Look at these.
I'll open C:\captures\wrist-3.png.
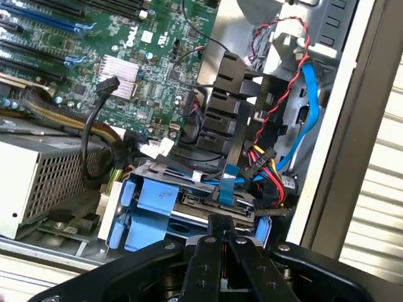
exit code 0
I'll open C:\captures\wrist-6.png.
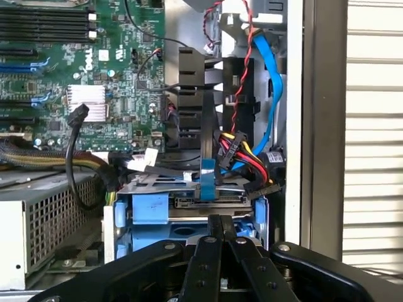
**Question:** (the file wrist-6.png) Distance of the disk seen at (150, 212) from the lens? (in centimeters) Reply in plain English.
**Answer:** It's about 18.3 centimetres away.

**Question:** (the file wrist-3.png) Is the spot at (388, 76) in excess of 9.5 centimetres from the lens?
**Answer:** yes

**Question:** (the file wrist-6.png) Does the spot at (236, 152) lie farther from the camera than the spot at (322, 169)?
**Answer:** no

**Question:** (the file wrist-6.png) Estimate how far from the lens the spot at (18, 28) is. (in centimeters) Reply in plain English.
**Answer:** It's about 29.8 centimetres away.

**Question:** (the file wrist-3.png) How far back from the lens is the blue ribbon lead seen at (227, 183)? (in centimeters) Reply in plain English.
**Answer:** 14.7 centimetres from the camera.

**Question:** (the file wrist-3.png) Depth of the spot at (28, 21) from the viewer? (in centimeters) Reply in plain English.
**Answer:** That's 30.0 centimetres.

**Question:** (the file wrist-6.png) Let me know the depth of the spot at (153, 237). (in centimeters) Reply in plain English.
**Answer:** It's about 18.9 centimetres away.

